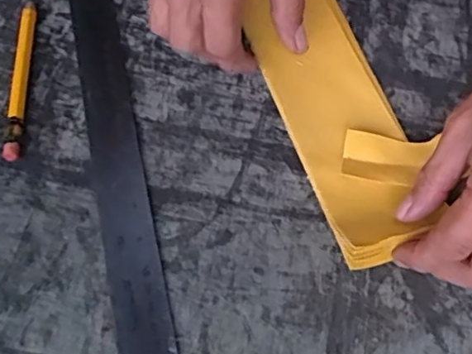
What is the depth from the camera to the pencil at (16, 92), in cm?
36.6
